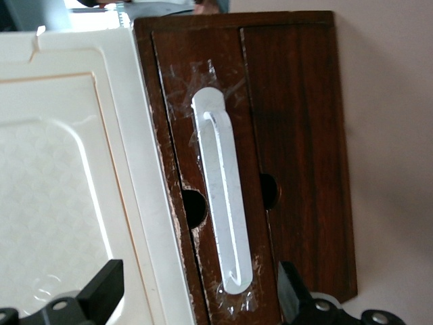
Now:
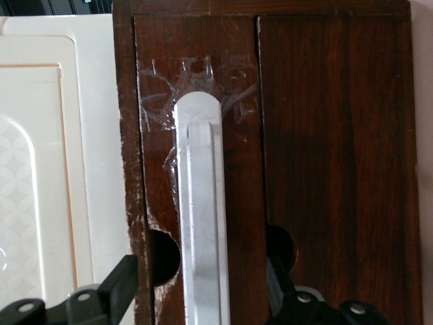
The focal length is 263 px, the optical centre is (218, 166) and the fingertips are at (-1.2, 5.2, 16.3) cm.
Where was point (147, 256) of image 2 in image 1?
[185, 209]
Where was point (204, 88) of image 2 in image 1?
[210, 84]
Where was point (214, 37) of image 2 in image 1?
[212, 45]
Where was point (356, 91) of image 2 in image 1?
[307, 78]
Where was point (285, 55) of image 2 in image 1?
[261, 55]
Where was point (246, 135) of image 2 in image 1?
[241, 115]
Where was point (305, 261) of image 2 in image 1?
[286, 194]
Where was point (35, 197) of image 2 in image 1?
[89, 181]
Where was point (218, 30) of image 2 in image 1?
[214, 40]
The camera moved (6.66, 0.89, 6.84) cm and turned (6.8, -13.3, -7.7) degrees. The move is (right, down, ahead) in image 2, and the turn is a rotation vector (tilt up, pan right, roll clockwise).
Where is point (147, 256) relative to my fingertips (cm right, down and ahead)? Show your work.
In image 1: (185, 209)
Lens distortion: small
Corrected for the turn = (185, 209) rotated by (-6.8, 13.3, 7.7) degrees = (238, 241)
Parallax in x = 238 - 147 = 91 px
Pixels from centre = 238 - 218 = 20 px
Depth = (focal length * move right - pixels from centre * move ahead) / parallax = (263 * 6.66 - 20 * 6.84) / 91 = (1751.58 - 136.8) / 91 = 1614.78 / 91 = 17.7 cm
Right of the camera = (x - centre x) * depth / focal length = (147 - 218) * 17.7 / 263 = -4.8 cm
Down from the camera = (y - centre y) * depth / focal length = (256 - 166) * 17.7 / 263 = 6.1 cm
From the fingertips = (right, down, depth) - fingertips = (-4.8, 6.1, 17.7) - (-1.2, 5.2, 16.3) = (-3.6, 0.9, 1.4) cm
Would closing now pinch that exact spot? maybe
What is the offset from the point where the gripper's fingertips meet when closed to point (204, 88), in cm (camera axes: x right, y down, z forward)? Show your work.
In image 1: (210, 84)
Lens distortion: small
Corrected for the turn = (210, 84) rotated by (-6.8, 13.3, 7.7) degrees = (280, 119)
Parallax in x = 280 - 204 = 76 px
Pixels from centre = 280 - 218 = 62 px
Depth = (focal length * move right - pixels from centre * move ahead) / parallax = (263 * 6.66 - 62 * 6.84) / 76 = (1751.58 - 424.08) / 76 = 1327.5 / 76 = 17.5 cm
Right of the camera = (x - centre x) * depth / focal length = (204 - 218) * 17.5 / 263 = -0.9 cm
Down from the camera = (y - centre y) * depth / focal length = (88 - 166) * 17.5 / 263 = -5.2 cm
From the fingertips = (right, down, depth) - fingertips = (-0.9, -5.2, 17.5) - (-1.2, 5.2, 16.3) = (0.3, -10.4, 1.2) cm
Would closing now pinch that exact spot? no
